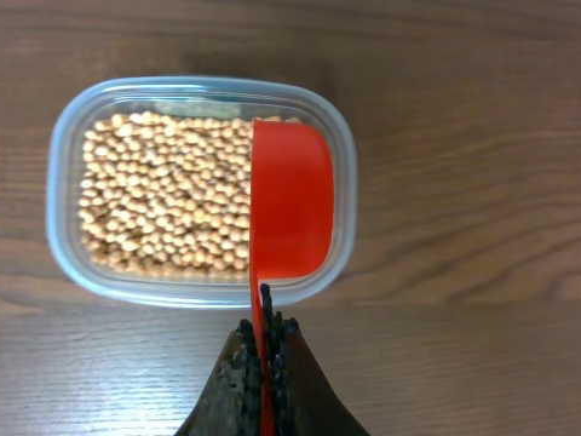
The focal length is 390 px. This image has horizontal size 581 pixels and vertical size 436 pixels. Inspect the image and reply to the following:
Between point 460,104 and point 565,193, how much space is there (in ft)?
0.335

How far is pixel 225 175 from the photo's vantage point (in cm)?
22.1

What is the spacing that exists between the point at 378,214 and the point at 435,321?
0.087 meters

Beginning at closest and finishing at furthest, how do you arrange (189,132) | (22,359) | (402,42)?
1. (189,132)
2. (22,359)
3. (402,42)

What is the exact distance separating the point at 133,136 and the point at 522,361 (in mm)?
308

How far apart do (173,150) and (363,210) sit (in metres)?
0.139

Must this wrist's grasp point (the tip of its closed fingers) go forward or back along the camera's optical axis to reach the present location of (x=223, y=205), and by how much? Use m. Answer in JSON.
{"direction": "forward", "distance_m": 0.124}

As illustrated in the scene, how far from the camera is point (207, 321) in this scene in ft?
0.882

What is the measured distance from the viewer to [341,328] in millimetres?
282

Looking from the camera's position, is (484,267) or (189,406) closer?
(189,406)

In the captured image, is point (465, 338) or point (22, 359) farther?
point (465, 338)

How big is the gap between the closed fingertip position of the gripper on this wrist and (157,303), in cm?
11.8

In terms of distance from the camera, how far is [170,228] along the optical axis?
0.214m

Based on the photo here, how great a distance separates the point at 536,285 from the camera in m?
0.303

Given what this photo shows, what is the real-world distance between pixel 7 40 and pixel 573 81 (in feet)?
1.346

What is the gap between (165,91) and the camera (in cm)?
20.1

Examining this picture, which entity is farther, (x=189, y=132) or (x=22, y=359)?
(x=22, y=359)

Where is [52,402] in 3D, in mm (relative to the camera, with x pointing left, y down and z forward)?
(163, 127, 253)

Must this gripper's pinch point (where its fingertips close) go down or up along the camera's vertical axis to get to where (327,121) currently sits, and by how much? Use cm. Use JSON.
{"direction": "up", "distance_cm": 8.6}

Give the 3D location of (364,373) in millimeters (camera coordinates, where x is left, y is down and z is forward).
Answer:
(-52, 110, 283)

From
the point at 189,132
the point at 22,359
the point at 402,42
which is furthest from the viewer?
the point at 402,42

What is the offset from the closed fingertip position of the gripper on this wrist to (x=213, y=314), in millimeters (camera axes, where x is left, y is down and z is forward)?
(44, 33, 175)

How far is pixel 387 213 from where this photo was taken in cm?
28.8

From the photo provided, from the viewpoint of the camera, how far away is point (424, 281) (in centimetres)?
29.1

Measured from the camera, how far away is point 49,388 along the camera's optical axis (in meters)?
0.253

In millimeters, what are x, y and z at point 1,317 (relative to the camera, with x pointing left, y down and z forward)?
(197, 68, 249)

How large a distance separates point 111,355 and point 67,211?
11.8 cm
